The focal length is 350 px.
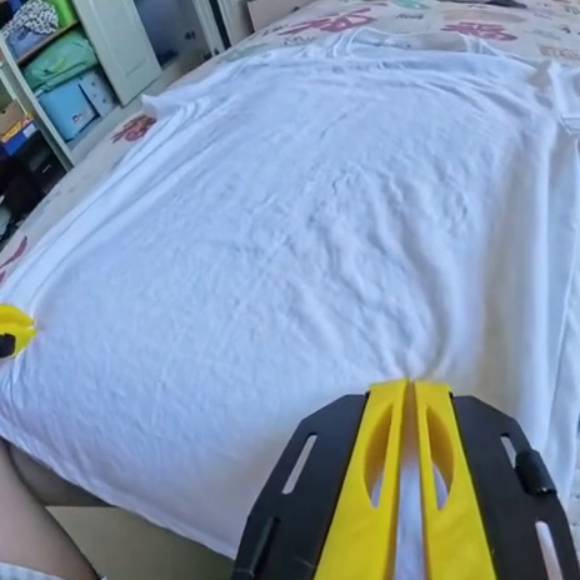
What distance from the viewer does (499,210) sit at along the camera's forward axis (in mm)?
209

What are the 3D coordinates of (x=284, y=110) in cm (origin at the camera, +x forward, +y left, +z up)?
(37.7, 1.7, 19.4)

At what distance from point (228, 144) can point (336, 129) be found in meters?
0.113

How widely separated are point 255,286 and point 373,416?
15.0cm

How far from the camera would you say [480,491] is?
5.9 centimetres

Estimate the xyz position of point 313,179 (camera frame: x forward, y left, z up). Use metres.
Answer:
(0.284, -0.015, 0.088)

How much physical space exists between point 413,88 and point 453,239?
0.764 feet

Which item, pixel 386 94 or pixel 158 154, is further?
pixel 158 154

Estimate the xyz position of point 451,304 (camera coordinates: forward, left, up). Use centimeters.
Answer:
(17.7, -8.7, -0.5)

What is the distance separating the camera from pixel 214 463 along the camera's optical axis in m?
0.179

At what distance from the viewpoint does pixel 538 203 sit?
0.203 meters

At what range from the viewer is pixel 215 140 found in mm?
384

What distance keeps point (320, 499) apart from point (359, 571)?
2.0cm

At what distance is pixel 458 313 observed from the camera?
173 mm

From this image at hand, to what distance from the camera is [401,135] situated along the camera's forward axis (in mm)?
290

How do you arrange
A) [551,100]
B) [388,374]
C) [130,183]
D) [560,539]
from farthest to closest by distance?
1. [130,183]
2. [551,100]
3. [388,374]
4. [560,539]

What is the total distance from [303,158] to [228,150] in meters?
0.093

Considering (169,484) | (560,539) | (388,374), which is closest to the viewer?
(560,539)

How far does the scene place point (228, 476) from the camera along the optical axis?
17.3 centimetres

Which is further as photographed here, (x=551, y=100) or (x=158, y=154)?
(x=158, y=154)

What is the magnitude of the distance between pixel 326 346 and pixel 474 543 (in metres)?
0.141

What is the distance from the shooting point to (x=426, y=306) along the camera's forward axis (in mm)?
182
